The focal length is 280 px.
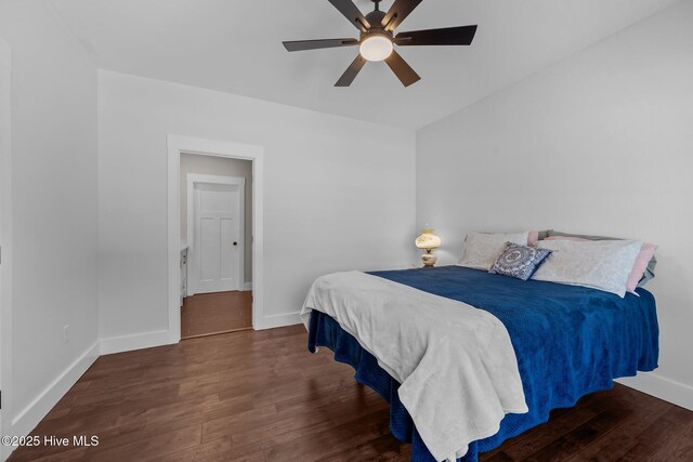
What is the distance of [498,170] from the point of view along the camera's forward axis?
3275 mm

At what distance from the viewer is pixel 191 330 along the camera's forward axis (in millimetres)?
3248

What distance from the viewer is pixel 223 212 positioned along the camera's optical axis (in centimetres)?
535

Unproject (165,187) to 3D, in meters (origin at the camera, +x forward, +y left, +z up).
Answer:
(2.94, 1.90, 0.45)

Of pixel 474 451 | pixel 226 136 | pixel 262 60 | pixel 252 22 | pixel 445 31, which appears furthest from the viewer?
pixel 226 136

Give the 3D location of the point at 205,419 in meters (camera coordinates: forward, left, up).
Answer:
(1.75, 0.88, -1.18)

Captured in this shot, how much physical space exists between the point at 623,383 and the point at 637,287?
80 cm

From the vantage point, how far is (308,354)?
268 centimetres

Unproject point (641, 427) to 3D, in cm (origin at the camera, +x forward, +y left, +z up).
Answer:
(171, -180, -120)

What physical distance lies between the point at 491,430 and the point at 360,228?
313 centimetres

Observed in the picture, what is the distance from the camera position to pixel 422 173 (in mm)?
4406

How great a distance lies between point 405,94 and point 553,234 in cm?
218

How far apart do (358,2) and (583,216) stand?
2.56 meters

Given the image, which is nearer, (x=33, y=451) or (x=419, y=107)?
(x=33, y=451)

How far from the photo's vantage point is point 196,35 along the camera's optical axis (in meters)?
2.29

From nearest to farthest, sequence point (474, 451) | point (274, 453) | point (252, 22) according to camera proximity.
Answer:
1. point (474, 451)
2. point (274, 453)
3. point (252, 22)

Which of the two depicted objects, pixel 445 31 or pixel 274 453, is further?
pixel 445 31

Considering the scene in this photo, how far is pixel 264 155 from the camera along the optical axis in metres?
3.42

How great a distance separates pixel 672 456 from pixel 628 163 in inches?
77.5

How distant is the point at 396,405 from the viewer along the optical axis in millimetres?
1297

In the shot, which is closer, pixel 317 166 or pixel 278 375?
pixel 278 375

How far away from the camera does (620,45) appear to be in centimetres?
228

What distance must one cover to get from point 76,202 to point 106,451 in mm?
1835
